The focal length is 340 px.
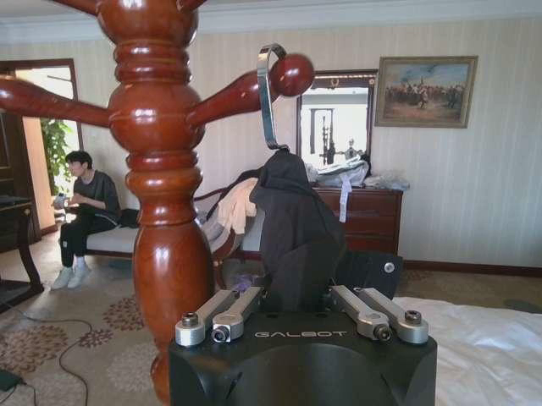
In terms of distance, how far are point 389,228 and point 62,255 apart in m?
2.971

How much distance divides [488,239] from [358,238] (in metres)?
1.370

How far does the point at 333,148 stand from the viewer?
3.222 meters

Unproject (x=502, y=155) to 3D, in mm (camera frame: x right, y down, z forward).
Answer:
(2103, -477, 3032)

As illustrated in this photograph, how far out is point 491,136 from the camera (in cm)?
301.5

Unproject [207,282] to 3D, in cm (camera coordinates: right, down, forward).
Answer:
(-6.6, 7.7, 33.9)

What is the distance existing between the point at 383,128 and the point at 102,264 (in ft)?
10.326

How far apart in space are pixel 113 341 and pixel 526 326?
7.463 feet

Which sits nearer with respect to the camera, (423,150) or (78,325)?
(78,325)

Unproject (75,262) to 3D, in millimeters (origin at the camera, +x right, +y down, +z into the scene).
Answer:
(-1843, 519, 3092)

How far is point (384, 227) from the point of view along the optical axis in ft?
9.377

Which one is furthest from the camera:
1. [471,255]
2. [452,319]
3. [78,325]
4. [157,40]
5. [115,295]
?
[471,255]

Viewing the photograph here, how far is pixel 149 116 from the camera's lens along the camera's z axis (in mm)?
282

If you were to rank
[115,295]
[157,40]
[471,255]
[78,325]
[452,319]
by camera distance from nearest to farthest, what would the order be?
1. [157,40]
2. [452,319]
3. [78,325]
4. [115,295]
5. [471,255]

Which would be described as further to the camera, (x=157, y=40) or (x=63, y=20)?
(x=63, y=20)

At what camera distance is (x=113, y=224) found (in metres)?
3.361

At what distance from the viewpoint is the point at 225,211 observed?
2.782 metres

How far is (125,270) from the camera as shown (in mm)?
3315

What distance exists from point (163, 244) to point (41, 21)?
14.654ft

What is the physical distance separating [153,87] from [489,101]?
346.0cm

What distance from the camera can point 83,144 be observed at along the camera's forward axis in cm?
375.2

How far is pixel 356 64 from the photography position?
3.079 metres

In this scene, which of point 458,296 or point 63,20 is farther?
point 63,20
